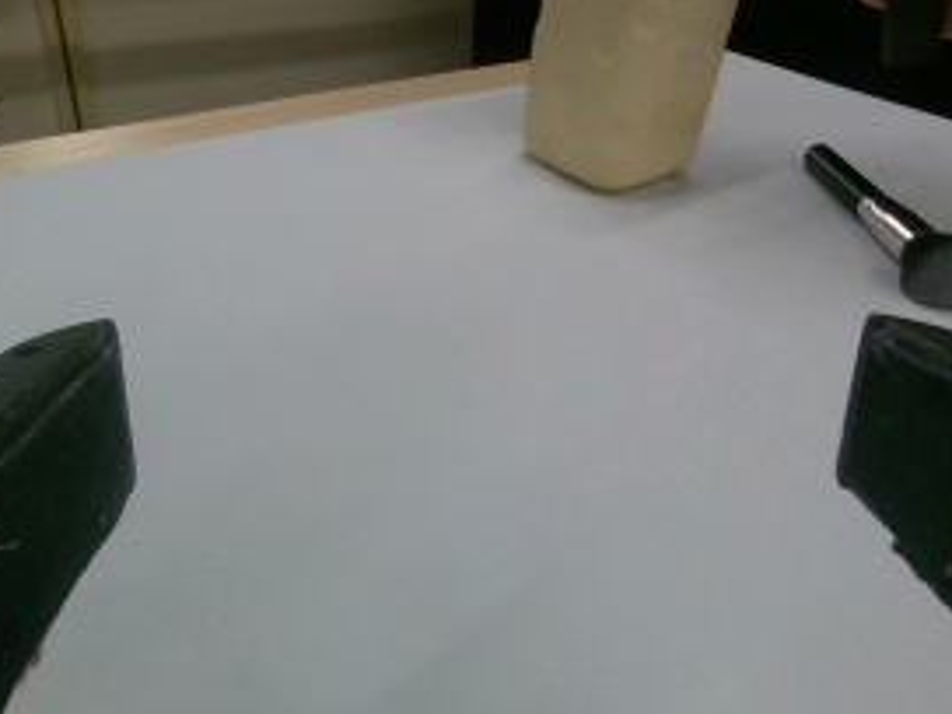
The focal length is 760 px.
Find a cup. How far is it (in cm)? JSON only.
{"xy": [628, 68], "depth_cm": 37.3}
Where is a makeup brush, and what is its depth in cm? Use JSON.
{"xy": [894, 229], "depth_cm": 37.3}
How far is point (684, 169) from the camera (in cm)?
45.2
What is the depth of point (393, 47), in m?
1.86
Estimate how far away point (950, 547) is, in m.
0.08
